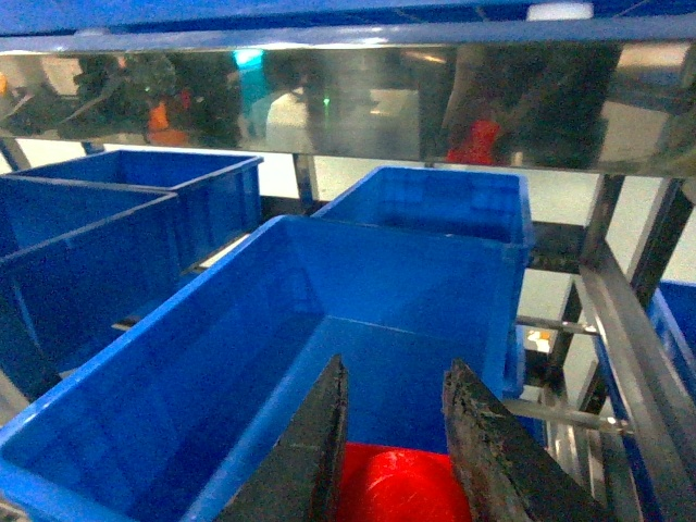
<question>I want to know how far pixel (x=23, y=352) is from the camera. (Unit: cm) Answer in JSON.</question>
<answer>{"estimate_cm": 42.9}</answer>
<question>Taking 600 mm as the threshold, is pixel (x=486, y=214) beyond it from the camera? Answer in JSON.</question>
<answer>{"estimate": true}</answer>
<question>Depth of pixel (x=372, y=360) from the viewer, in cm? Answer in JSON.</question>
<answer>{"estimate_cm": 59.7}</answer>
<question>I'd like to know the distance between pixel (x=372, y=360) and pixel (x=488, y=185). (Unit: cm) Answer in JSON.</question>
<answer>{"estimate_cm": 54.6}</answer>
